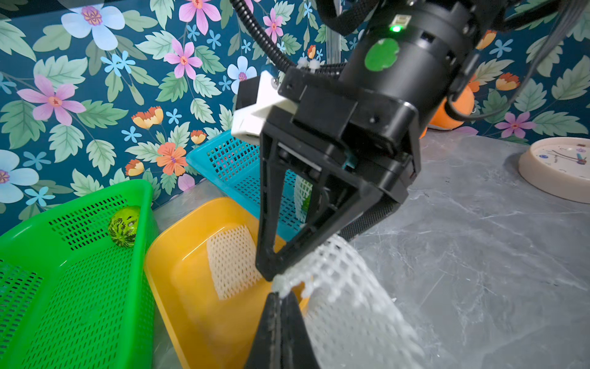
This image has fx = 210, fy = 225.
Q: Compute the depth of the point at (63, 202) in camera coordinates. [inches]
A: The point at (63, 202) appears at a camera distance of 16.1 inches.
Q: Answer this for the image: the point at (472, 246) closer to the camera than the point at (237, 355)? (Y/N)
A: N
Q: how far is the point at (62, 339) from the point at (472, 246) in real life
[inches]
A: Going straight from the point at (472, 246) to the point at (62, 339) covers 24.1 inches.
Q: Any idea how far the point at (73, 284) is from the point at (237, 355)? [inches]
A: Straight-line distance, the point at (73, 284) to the point at (237, 355): 13.3 inches.
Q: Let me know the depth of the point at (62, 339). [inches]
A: From the viewpoint of this photo, the point at (62, 339) is 11.6 inches away.
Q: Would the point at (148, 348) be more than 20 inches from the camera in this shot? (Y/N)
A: N
